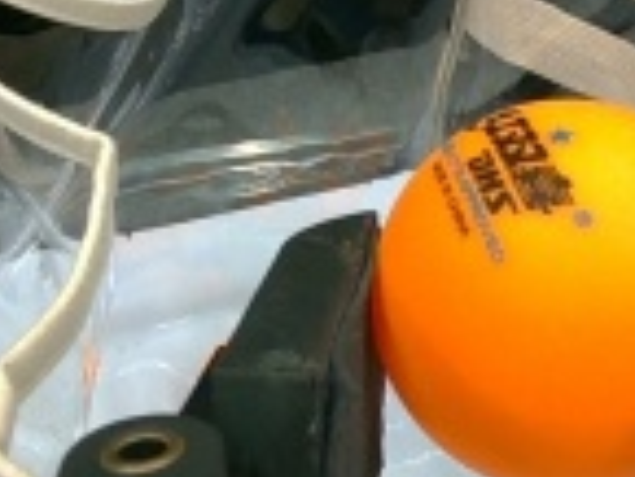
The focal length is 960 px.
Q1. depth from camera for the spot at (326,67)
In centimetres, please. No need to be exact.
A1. 39 centimetres.

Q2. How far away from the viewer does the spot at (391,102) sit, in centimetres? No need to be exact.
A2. 40 centimetres.

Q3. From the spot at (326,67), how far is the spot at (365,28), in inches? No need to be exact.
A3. 1 inch.

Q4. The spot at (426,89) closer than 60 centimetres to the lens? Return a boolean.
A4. True

